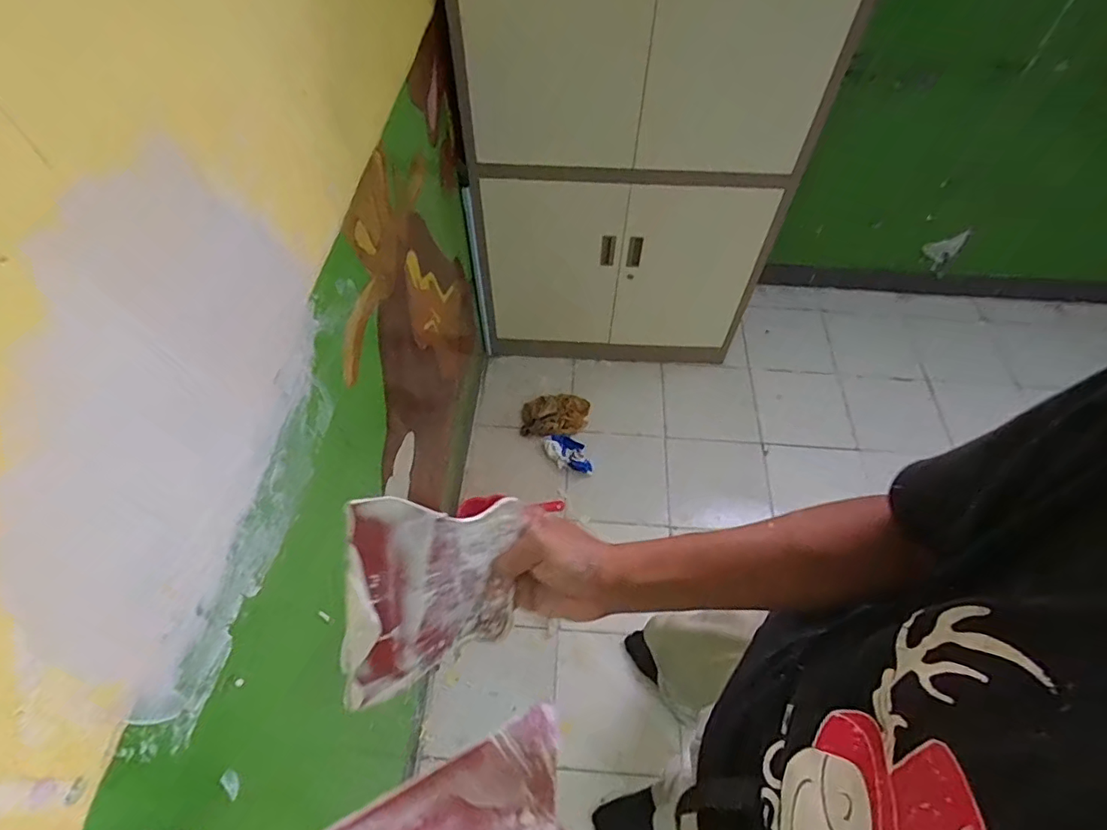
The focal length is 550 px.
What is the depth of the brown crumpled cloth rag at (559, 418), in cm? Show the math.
Edges: (520, 417), (589, 412)
True span ≈ 21.8 cm
Apparent span = √((589 − 520)² + (417 − 412)²) = 69 px
Distance = focal length × true span / apparent span = 550 × 21.8 / 69 = 173.8 cm
